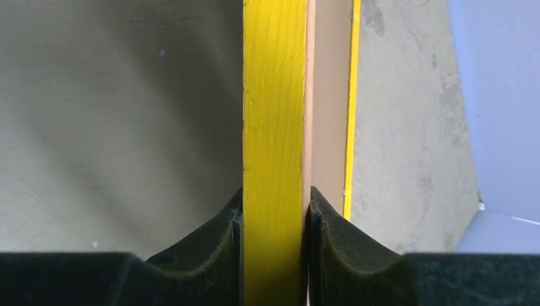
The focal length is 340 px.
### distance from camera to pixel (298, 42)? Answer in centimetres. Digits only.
8.8

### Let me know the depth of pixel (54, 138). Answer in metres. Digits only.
0.251

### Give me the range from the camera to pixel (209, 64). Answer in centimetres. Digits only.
31.7

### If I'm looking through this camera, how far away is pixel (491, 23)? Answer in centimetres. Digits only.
55.3

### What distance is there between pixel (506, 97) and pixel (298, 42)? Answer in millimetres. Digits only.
673

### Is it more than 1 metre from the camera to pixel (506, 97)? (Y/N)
N.

